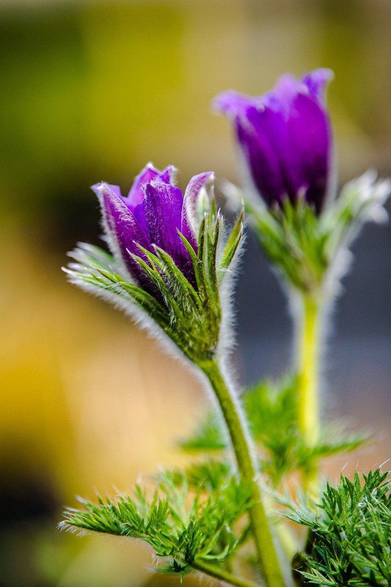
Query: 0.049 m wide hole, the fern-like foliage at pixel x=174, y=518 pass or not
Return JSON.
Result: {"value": true}
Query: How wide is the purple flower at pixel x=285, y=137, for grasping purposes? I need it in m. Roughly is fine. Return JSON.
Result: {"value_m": 0.03}
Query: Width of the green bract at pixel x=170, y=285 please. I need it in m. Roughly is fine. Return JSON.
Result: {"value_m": 0.04}
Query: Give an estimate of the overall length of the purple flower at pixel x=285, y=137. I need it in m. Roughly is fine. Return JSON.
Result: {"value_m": 0.05}
